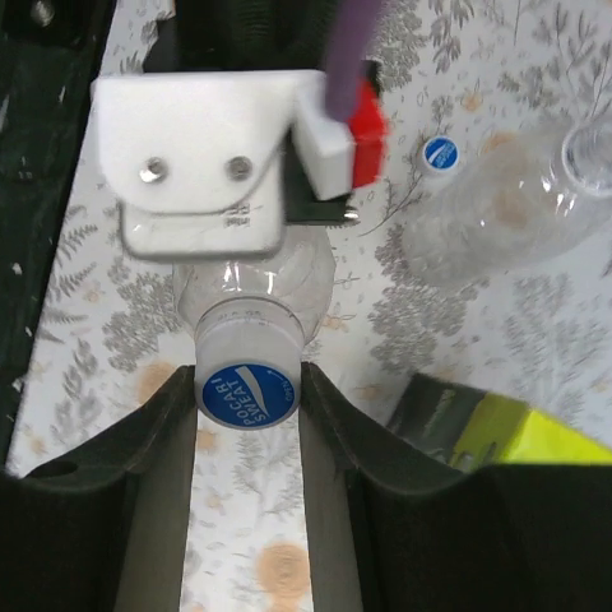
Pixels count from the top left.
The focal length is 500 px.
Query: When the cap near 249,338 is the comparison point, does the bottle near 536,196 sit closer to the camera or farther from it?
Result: farther
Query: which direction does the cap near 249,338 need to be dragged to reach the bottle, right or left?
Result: right
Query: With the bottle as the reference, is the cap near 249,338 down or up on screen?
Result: down
